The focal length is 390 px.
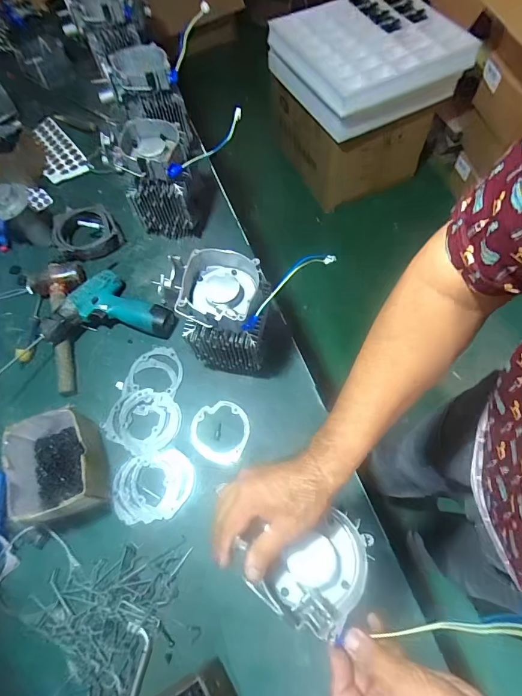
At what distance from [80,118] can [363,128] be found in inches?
36.70

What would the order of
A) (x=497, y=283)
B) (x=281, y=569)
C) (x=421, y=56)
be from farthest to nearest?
(x=421, y=56), (x=281, y=569), (x=497, y=283)

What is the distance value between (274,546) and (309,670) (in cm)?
28.0

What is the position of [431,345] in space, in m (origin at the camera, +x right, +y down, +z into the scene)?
(0.148, -0.002, 0.335)

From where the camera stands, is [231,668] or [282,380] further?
[282,380]

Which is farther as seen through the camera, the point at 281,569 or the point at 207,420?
the point at 207,420

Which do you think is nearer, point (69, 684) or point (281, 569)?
point (281, 569)

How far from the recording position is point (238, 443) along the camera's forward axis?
650 millimetres

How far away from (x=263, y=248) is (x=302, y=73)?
68.4 cm

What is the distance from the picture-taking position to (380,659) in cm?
35.3

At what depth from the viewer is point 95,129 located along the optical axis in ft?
3.195

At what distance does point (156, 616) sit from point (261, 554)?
0.283 metres

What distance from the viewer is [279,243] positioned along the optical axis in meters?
1.796

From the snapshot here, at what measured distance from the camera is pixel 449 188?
6.565ft

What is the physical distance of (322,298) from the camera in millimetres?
1710

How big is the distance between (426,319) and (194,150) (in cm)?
77.9

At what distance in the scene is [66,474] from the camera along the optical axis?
623 mm

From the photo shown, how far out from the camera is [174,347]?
0.730m

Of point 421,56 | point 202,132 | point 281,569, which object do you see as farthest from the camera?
point 202,132

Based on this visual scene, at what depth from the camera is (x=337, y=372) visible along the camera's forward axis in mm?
1768

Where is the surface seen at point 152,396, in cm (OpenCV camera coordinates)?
(-19.2, 8.5, 68.2)

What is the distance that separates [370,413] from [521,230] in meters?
0.192

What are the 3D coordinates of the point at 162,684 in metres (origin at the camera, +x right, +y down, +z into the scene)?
(-0.131, 0.446, 0.510)
